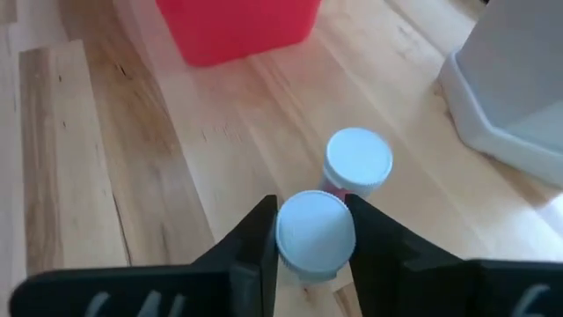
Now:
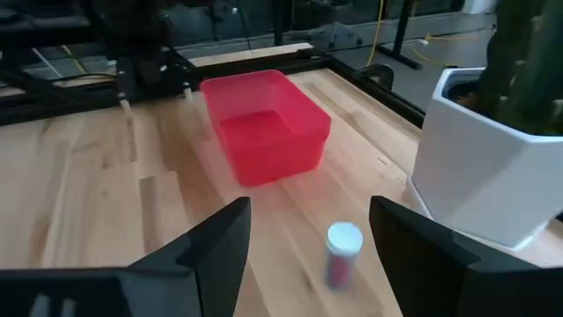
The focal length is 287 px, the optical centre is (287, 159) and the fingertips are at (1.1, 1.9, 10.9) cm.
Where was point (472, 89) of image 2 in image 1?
out of view
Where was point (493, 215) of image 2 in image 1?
out of view
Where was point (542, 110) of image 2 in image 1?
out of view
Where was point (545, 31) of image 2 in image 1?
out of view
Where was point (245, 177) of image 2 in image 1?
[194, 51]
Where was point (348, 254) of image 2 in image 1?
[362, 190]
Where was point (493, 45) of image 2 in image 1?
out of view
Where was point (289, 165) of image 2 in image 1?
[264, 32]
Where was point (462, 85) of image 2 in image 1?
out of view
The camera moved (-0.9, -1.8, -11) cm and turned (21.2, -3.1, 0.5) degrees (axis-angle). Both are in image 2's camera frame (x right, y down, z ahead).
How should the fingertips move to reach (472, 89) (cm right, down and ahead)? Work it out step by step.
Match in image 1: out of view, so can't triangulate
Depth: about 26.4 cm
Right of the camera: about 17.2 cm
Down from the camera: about -6.5 cm
From the fingertips = (right, down, depth) - fingertips = (17.2, -6.5, 26.4) - (1.1, 1.9, 10.9) = (16.1, -8.4, 15.5) cm
Is that point where the fingertips would close? no
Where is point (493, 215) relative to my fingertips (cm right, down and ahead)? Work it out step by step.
Match in image 1: out of view, so can't triangulate
Depth: about 23.3 cm
Right of the camera: about 16.9 cm
Down from the camera: about 4.6 cm
From the fingertips = (right, down, depth) - fingertips = (16.9, 4.6, 23.3) - (1.1, 1.9, 10.9) = (15.8, 2.7, 12.4) cm
Is that point where the fingertips would close? no
